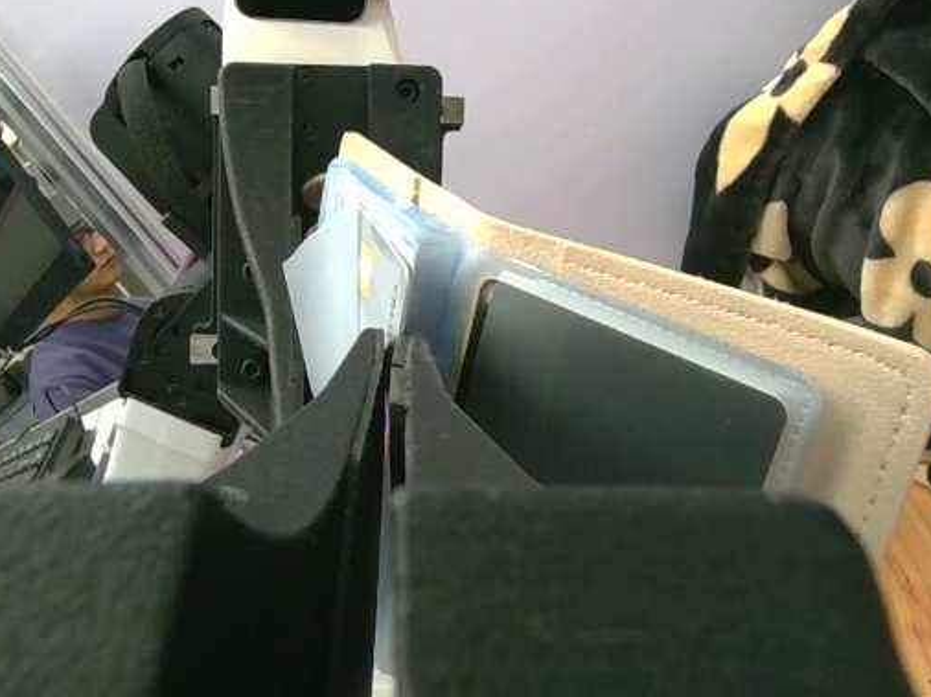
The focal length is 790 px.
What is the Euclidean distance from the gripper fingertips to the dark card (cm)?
4.7
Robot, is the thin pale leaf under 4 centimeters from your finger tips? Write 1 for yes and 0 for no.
1
